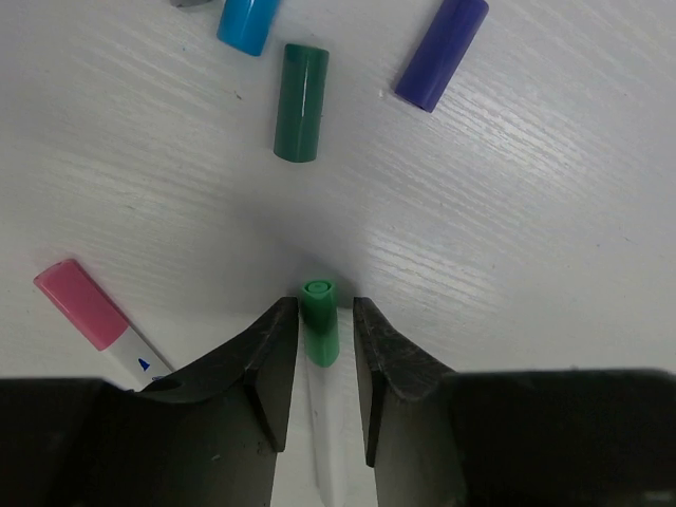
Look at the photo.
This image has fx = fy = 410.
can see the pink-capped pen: Yes.
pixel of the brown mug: Not visible.
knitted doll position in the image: Knitted doll not visible.
